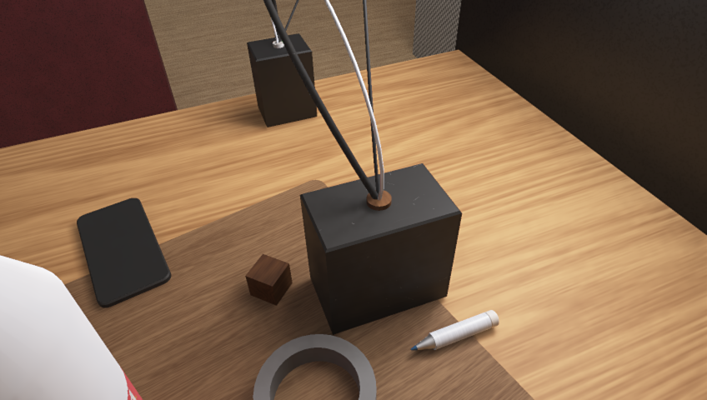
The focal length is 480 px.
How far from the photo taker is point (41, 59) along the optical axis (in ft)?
4.560

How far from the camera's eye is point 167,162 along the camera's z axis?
683 millimetres

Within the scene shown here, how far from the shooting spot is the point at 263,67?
67.5 centimetres

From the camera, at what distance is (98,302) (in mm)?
494

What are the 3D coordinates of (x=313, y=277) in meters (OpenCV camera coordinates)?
(-0.041, 0.080, 0.492)

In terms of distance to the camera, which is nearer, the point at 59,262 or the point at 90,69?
the point at 59,262

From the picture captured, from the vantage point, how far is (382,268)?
0.427 meters

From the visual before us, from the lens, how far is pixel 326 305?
45.7 cm

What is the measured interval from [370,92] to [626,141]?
0.404m

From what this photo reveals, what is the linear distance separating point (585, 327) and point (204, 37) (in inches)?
100.83

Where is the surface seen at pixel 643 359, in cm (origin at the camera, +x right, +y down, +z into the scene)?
(26.8, 14.8, 44.5)

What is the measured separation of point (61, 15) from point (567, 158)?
1378mm

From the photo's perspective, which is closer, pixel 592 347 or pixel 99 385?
pixel 99 385

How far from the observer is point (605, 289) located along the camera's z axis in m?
0.504

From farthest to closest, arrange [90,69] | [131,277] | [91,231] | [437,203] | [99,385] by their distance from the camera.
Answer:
[90,69] → [91,231] → [131,277] → [437,203] → [99,385]

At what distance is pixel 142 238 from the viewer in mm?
559

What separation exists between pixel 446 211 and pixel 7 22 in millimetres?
1437

